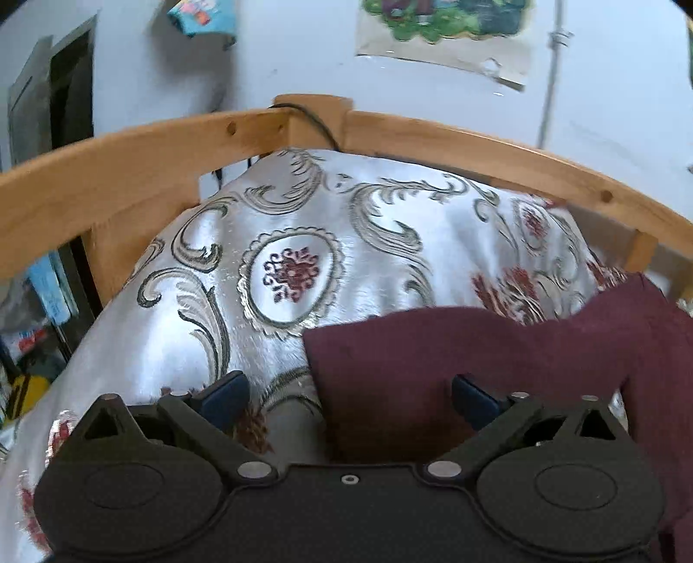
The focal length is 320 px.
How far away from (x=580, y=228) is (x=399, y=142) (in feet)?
0.968

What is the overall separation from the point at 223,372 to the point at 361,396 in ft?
0.221

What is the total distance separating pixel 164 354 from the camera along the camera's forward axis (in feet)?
0.461

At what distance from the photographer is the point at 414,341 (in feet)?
0.567

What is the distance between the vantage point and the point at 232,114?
287 millimetres

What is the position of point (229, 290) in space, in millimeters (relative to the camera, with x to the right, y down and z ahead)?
(-69, -6, 179)

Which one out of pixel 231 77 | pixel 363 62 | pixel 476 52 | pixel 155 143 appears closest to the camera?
pixel 155 143

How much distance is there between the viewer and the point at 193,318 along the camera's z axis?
0.524 ft

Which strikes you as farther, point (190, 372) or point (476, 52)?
point (476, 52)

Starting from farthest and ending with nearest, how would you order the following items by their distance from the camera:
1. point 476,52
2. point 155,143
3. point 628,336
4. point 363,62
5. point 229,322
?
point 363,62 > point 476,52 > point 628,336 > point 155,143 > point 229,322

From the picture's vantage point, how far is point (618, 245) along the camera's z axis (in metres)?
0.376

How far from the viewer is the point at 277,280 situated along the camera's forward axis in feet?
0.618

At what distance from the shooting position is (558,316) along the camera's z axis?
1.023 feet

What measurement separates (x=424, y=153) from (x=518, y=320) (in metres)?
0.258

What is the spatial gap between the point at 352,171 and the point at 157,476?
0.274 m

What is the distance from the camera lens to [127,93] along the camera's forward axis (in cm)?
49.5

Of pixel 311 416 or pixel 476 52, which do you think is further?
pixel 476 52

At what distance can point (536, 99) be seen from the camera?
35.5 cm

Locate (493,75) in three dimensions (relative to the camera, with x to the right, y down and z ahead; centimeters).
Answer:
(20.9, -32.7, 35.6)

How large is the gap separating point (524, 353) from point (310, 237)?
17.8cm

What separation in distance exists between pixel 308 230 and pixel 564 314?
29.8 cm

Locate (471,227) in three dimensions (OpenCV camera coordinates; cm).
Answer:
(11.0, -6.6, 27.5)

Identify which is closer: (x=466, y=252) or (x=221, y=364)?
(x=221, y=364)
